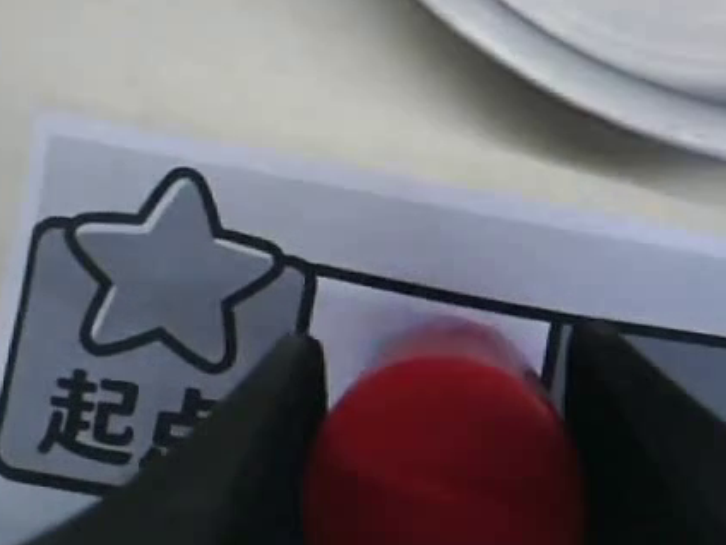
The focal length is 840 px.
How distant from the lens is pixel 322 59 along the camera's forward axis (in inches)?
6.25

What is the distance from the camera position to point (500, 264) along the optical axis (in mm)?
159

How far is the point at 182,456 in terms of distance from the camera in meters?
0.086

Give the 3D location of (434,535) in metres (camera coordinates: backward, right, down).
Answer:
(-0.100, 0.008, 0.030)

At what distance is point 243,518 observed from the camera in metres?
0.076

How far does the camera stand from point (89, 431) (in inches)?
6.46

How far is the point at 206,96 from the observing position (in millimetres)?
160

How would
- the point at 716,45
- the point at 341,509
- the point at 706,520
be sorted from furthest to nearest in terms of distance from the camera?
the point at 716,45
the point at 341,509
the point at 706,520

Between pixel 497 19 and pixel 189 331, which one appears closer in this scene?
pixel 497 19

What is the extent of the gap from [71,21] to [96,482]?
0.086 m

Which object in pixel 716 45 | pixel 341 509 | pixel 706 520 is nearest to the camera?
pixel 706 520

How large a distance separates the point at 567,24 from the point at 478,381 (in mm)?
83

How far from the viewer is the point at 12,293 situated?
0.535 feet

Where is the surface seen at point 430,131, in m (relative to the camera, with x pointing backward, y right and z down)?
(-0.158, 0.013, -0.027)

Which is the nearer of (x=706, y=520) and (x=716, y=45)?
(x=706, y=520)

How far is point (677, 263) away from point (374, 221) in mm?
58

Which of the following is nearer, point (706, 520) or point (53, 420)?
point (706, 520)

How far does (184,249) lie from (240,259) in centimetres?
1.1

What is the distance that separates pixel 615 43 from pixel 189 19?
8.1cm

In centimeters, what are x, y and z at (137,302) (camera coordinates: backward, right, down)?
(-16.2, -4.2, 0.5)

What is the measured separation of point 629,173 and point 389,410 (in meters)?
0.081

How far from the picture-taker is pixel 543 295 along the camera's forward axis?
159 mm

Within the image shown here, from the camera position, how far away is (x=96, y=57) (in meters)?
0.160
